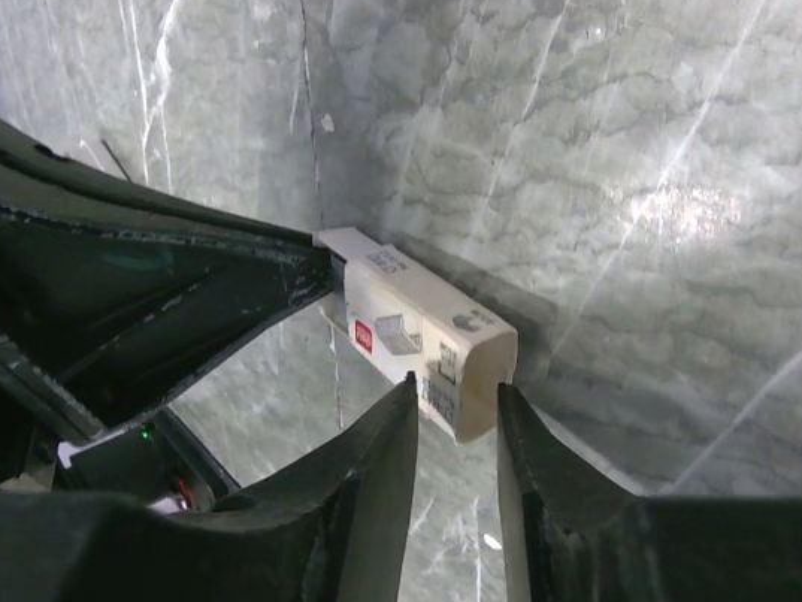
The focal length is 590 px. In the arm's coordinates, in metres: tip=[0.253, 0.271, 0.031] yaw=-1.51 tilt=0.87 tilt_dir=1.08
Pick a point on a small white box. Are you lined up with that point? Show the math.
Small white box: pixel (408, 320)
Going straight down, the gripper lands at: (455, 397)
Gap right in the image ≈ -0.015 m
Gap up in the image ≈ 0.017 m
Image right, in the arm's axes = (cos(yaw), sin(yaw)) = (cos(-1.51), sin(-1.51)) = (0.061, -0.998)
Image up, in the arm's axes = (-sin(yaw), cos(yaw)) = (0.998, 0.061)
Move = gap right * image right + gap up * image up = -0.015 * (0.061, -0.998) + 0.017 * (0.998, 0.061) = (0.016, 0.016) m
Goal = tip + move = (0.253, 0.271) + (0.016, 0.016) = (0.269, 0.287) m
Length of the move = sqrt(0.016^2 + 0.016^2) = 0.023 m
Lined up (within 0.02 m)? 0.023 >= 0.02, so no
